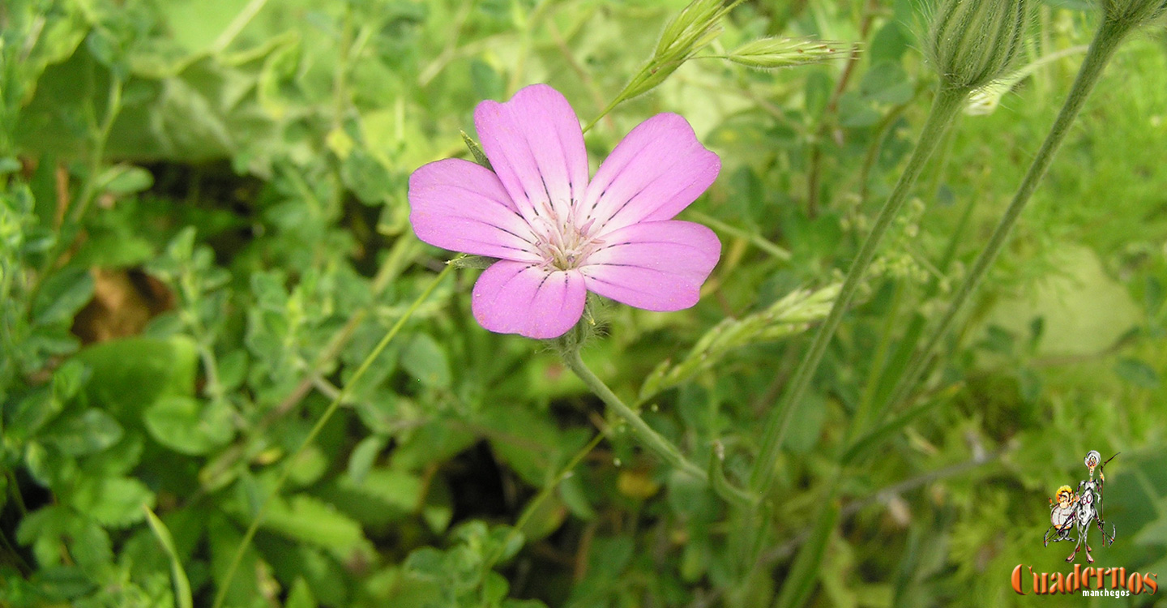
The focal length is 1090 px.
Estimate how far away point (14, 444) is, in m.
0.166
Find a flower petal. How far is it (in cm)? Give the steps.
Location: (535, 149)
Edge pixels: (512, 97), (565, 216)
Apparent size = √((565 − 512)² + (216 − 97)²) = 130 px
Actual size ≈ 1.7 cm
Distance = focal length × actual size / apparent size = 1090 × 1.7 / 130 = 14.3 cm
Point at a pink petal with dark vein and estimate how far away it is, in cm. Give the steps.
Location: (650, 175)
Edge pixels: (586, 216), (699, 143)
Apparent size = √((699 − 586)² + (216 − 143)²) = 135 px
Actual size ≈ 1.7 cm
Distance = focal length × actual size / apparent size = 1090 × 1.7 / 135 = 13.7 cm
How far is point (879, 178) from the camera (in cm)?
18.6
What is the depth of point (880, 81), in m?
0.173
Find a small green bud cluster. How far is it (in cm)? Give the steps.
Location: (745, 335)
Edge pixels: (642, 387), (838, 289)
Apparent size = √((838 − 642)² + (387 − 289)²) = 219 px
Actual size ≈ 2.9 cm
Distance = focal length × actual size / apparent size = 1090 × 2.9 / 219 = 14.4 cm
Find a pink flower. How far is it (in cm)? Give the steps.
Location: (569, 215)
Edge pixels: (410, 203), (716, 236)
Apparent size = √((716 − 410)² + (236 − 203)²) = 308 px
Actual size ≈ 3.9 cm
Distance = focal length × actual size / apparent size = 1090 × 3.9 / 308 = 13.8 cm
